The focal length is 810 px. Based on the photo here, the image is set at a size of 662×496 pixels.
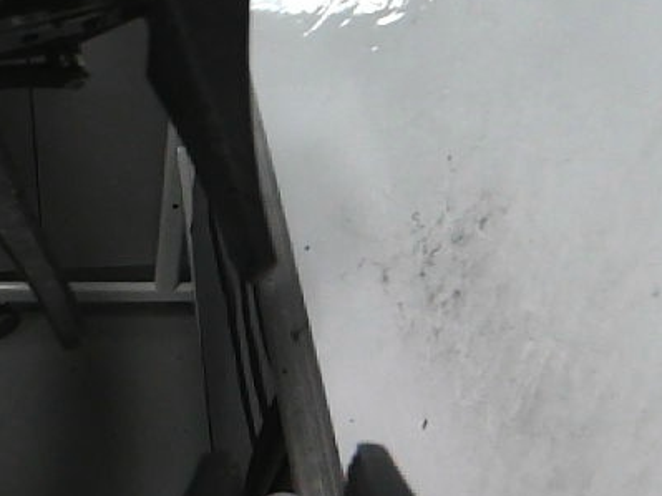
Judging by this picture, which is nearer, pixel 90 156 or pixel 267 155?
pixel 267 155

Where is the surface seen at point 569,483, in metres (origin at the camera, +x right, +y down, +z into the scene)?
(0.071, 0.070, 0.244)

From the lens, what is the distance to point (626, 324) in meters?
0.258

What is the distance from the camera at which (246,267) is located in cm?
18.8

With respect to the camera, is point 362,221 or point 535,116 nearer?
point 535,116

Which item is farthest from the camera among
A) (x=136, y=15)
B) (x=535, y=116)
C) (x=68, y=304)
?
(x=535, y=116)

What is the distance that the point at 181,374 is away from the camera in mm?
1323

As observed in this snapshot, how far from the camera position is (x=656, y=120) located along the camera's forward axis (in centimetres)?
28.8

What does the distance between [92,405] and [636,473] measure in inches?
45.09

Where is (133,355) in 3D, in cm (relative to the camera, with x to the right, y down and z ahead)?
(-33.0, 18.0, 133.6)

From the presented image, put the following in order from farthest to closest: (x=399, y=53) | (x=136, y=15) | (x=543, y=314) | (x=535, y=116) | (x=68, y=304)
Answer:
(x=399, y=53) → (x=535, y=116) → (x=543, y=314) → (x=136, y=15) → (x=68, y=304)

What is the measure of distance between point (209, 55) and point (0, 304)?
1.259 m

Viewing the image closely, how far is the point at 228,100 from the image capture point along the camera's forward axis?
18.2 cm

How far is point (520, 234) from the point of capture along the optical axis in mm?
298

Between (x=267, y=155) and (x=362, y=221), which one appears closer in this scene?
(x=362, y=221)

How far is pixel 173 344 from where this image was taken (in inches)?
53.61

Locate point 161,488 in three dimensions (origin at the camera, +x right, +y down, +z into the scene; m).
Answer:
(-0.252, 0.359, 1.186)

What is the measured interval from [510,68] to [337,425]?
0.160 m

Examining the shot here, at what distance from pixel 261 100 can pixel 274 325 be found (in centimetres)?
14.7

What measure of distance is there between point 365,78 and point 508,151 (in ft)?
0.328

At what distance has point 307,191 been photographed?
38.0 cm

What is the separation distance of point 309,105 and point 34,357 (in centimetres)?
104.8

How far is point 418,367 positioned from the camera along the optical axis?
11.65 inches
